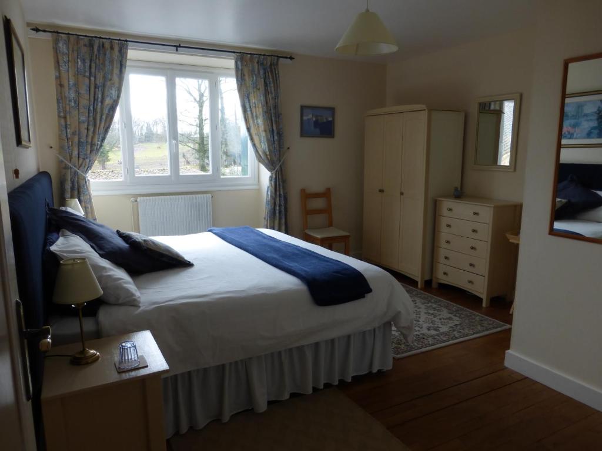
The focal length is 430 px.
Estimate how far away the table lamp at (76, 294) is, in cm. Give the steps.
Endpoints: (79, 258), (75, 365)
Physical size ≈ 39.0 cm
Size in the image = √((79 - 75)² + (365 - 258)²) = 107 px
Distance from the camera = focal length × physical size / size in the image = 430 × 39.0 / 107 = 156.7 cm
